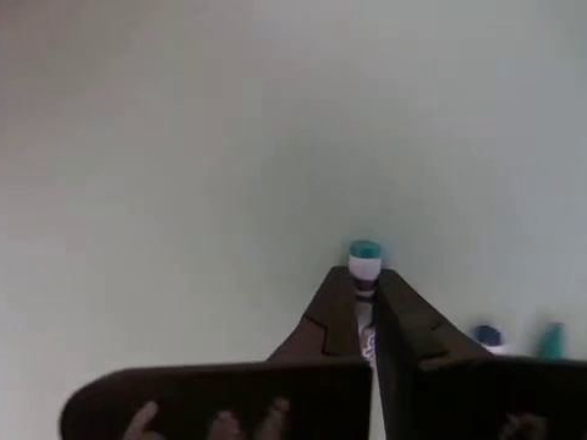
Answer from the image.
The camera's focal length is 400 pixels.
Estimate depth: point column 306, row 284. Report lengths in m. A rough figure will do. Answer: Point column 306, row 284 sits about 0.09 m away.
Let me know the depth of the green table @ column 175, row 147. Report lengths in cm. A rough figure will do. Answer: I'd estimate 9 cm.
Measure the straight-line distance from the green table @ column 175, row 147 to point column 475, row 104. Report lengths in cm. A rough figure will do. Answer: Just about 6 cm.
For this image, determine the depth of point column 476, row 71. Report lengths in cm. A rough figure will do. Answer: Estimated at 8 cm.
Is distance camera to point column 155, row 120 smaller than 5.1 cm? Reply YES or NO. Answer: NO
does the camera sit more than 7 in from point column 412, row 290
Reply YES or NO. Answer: NO
